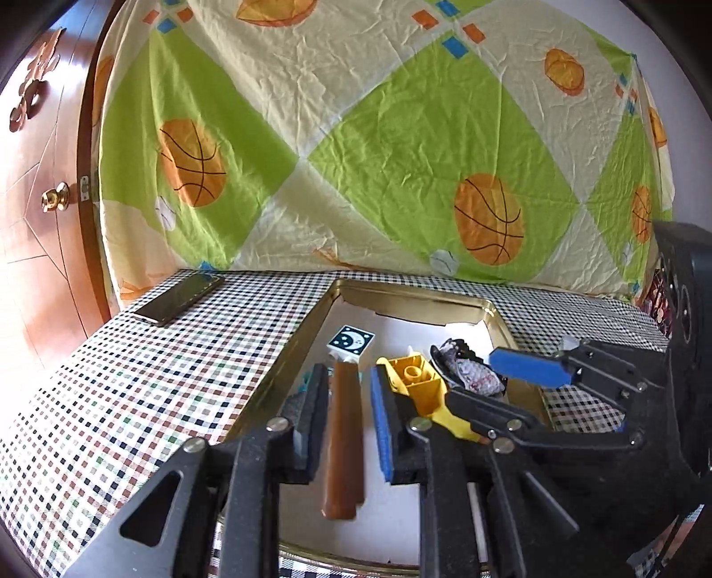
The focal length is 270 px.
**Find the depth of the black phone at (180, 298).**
34.4 cm

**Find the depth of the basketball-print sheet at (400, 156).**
35.9 cm

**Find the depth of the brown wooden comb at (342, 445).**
10.6 cm

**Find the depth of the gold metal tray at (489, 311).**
29.0 cm

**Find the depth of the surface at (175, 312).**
31.2 cm

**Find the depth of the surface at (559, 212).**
38.5 cm

